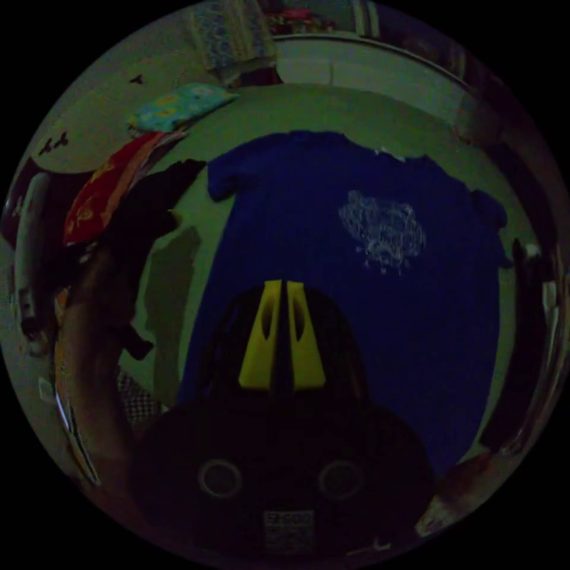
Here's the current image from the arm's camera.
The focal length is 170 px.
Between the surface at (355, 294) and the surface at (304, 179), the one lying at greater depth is the surface at (304, 179).
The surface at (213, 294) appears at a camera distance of 20.6 centimetres.
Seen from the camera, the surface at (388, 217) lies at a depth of 20.7 centimetres.
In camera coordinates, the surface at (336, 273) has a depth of 19.7 centimetres.
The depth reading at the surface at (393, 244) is 19.6 centimetres.
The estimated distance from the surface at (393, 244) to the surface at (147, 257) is 42.0 centimetres.
